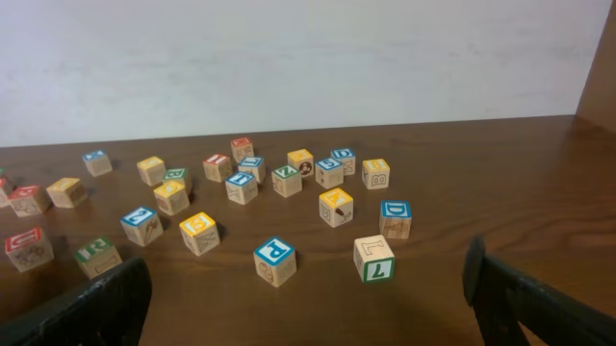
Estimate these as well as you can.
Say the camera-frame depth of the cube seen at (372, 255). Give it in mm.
290 millimetres
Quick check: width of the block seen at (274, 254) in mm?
41 millimetres
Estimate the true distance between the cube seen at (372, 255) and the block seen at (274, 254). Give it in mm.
92 millimetres
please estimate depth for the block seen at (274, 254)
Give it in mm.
295 millimetres
